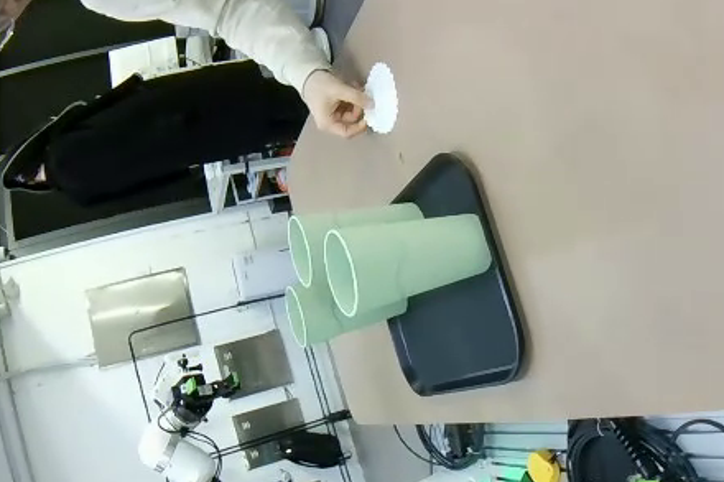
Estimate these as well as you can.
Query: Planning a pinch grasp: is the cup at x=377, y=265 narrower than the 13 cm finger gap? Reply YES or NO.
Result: YES
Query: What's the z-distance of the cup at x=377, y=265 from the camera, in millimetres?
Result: approximately 546 mm
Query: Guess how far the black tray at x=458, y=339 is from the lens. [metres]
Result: approximately 0.739 m
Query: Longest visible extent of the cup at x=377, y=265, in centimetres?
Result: approximately 16.9 cm
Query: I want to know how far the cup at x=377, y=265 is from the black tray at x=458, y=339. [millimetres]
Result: approximately 219 mm
